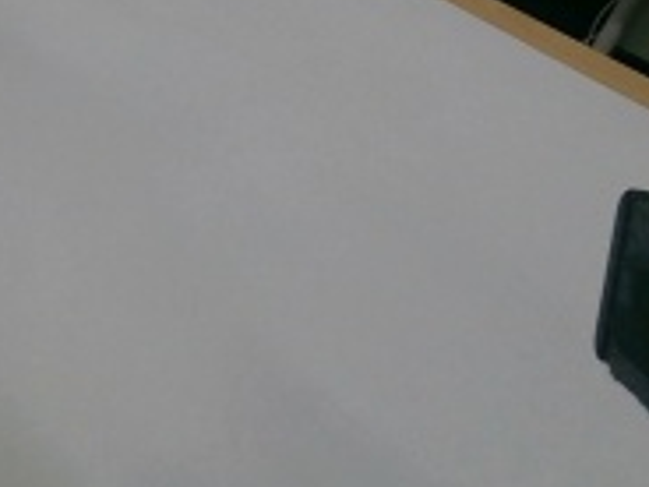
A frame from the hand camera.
1. how far between the point at (559,435) and the point at (174,266)
Use centimetres. Just the number.
11.6
2. In terms of distance from the camera, does the point at (523,58) exceed the point at (174,266)?
Yes.
3. Estimate depth: the point at (104,206). Use centimetres. Just the number.
23.0
4. In terms of distance from the camera, by what margin does the point at (379,132) exceed the point at (559,435) in centimetres? Just the number.
8.8
